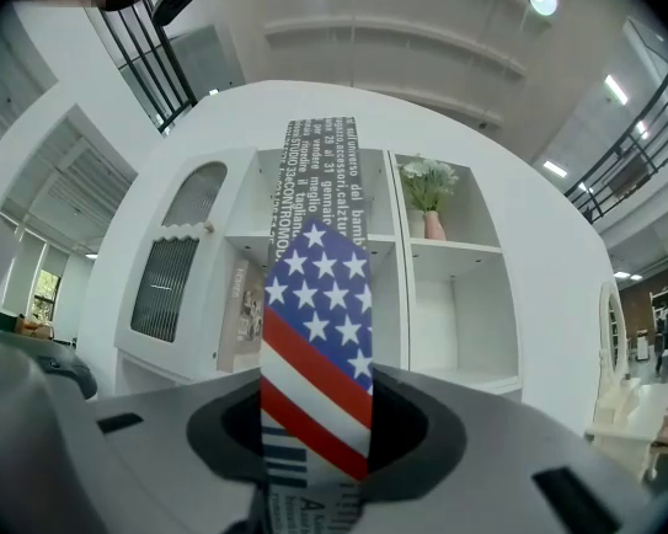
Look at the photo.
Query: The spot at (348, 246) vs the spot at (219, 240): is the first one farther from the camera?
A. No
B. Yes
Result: A.
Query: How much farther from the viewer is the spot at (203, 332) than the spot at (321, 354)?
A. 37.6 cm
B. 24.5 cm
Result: B.
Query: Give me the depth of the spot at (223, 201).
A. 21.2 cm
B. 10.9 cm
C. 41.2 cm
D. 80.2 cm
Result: C.
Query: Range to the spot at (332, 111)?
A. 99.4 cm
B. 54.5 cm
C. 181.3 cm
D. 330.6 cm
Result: A.
